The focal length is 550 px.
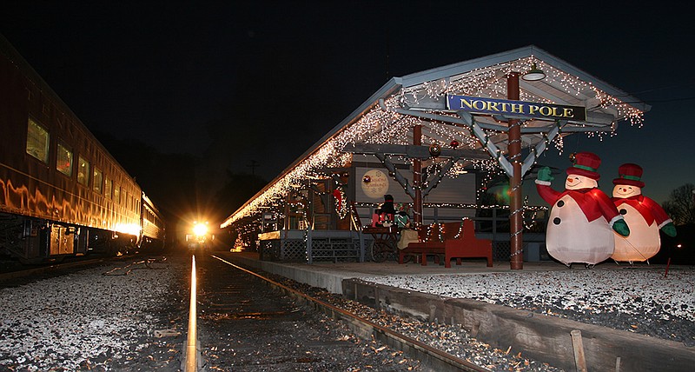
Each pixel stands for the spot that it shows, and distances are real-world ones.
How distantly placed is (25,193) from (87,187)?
4.64m

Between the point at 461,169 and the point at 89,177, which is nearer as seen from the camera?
the point at 89,177

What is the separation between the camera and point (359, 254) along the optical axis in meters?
17.2

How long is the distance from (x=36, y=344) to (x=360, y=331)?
10.5 feet

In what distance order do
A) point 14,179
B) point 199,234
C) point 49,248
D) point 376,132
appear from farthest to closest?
1. point 199,234
2. point 376,132
3. point 49,248
4. point 14,179

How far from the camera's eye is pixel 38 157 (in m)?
10.1

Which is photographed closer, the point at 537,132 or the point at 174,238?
the point at 537,132

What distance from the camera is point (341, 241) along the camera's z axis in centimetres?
1833

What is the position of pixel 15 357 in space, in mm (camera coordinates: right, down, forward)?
(-2897, 1496, 4805)

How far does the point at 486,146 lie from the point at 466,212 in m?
9.88

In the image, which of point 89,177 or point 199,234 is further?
point 199,234

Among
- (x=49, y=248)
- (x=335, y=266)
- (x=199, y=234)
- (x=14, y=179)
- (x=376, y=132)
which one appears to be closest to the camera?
(x=14, y=179)

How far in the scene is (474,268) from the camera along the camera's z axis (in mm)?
12398

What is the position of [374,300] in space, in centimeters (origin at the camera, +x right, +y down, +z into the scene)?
(38, 158, 764)

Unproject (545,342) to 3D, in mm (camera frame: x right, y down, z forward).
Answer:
(1531, 1208, 4270)

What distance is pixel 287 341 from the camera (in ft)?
19.0

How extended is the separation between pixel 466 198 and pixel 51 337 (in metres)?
17.7

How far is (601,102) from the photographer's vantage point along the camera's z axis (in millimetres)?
12656

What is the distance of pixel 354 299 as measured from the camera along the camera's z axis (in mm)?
8516

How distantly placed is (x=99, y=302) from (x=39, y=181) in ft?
10.0

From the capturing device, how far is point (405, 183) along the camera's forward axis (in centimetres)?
1630

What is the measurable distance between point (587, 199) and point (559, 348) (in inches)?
299

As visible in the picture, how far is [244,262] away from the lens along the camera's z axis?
992 inches
